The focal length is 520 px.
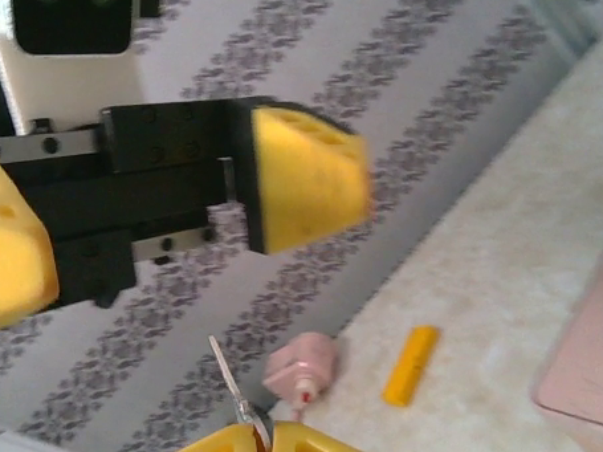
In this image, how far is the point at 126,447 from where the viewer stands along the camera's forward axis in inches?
28.79

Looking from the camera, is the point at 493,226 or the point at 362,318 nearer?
the point at 493,226

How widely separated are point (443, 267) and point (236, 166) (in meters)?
0.487

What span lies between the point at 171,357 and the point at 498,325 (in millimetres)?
445

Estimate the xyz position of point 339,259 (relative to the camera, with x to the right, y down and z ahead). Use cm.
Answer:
(5.6, 5.0, 78.2)

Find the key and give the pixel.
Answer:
[225,375]

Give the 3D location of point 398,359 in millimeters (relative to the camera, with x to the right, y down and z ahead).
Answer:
(108, 151, 591)

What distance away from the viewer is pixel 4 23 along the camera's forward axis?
0.166 m

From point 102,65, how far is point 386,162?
0.621 m

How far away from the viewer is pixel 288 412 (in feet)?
2.210

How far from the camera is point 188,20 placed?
676 mm

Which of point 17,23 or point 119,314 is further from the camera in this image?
point 119,314

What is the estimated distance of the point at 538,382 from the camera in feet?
1.072

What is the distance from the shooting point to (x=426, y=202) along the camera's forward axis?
806 millimetres

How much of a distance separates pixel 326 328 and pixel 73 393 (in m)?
0.380

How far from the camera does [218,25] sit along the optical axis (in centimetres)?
68.8

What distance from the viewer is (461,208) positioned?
725 mm

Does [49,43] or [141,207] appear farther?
[141,207]
